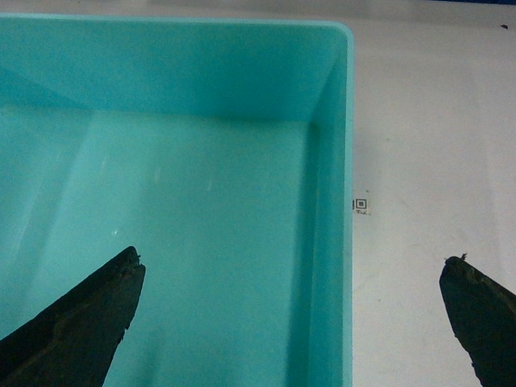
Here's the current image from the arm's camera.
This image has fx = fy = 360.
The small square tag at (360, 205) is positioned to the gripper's right.
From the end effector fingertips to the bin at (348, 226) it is 0.068 m.
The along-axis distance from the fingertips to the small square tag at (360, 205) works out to 0.148 m.
